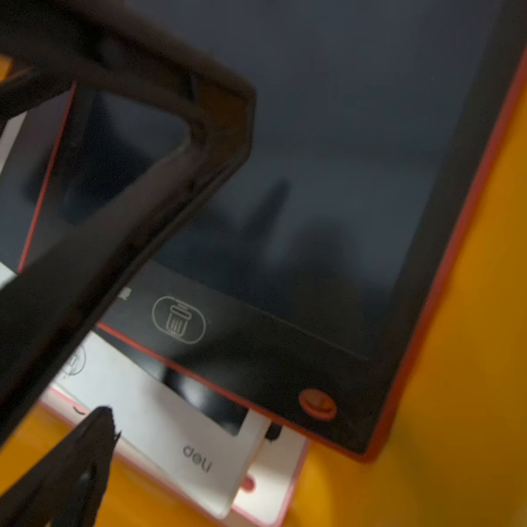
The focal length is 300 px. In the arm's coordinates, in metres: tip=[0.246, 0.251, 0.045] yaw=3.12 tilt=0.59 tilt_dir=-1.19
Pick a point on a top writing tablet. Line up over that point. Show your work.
Top writing tablet: at (315, 176)
Going straight down, the gripper lands at: (252, 423)
Error right in the picture ≈ 0.021 m
Error up in the picture ≈ 0.074 m
Picture right, in the arm's axes = (cos(yaw), sin(yaw)) = (cos(3.12), sin(3.12)) = (-1.000, 0.022)
Picture up, in the arm's axes = (-sin(yaw), cos(yaw)) = (-0.022, -1.000)
Move = error right × picture right + error up × picture up = 0.021 × (-1.000, 0.022) + 0.074 × (-0.022, -1.000) = (-0.023, -0.074) m
Target = tip + move = (0.246, 0.251) + (-0.023, -0.074) = (0.223, 0.177) m
Length of the move = √((-0.023)² + (-0.074)²) = 0.077 m
Already lined up (within 0.02 m)? 0.077 ≥ 0.02, so no
